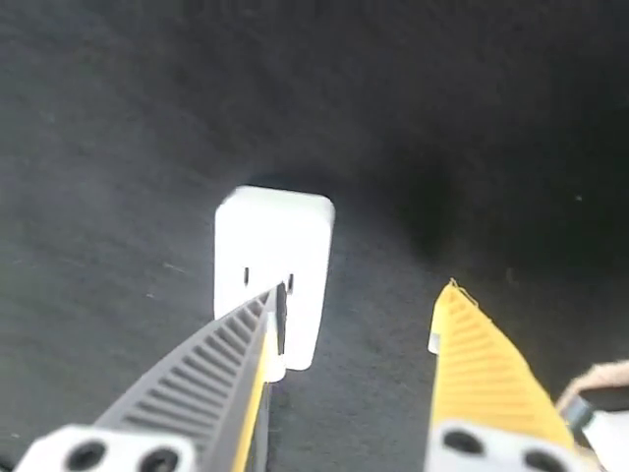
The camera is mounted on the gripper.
The distance of the white outlet socket located at (273, 258) from point (21, 155) is about 87 millimetres.
The distance of point (484, 172) from point (221, 442) is about 98 millimetres.
The distance of point (89, 62) from point (160, 18) is about 25 millimetres.
The distance of point (220, 334) from point (124, 424) is about 30 millimetres.
The distance from the camera to the white outlet socket located at (273, 258) is 126 millimetres.
Of the two, point (124, 424) and point (21, 155), the farther is point (21, 155).
Seen from the camera, point (484, 172) lies at a depth of 127 millimetres.
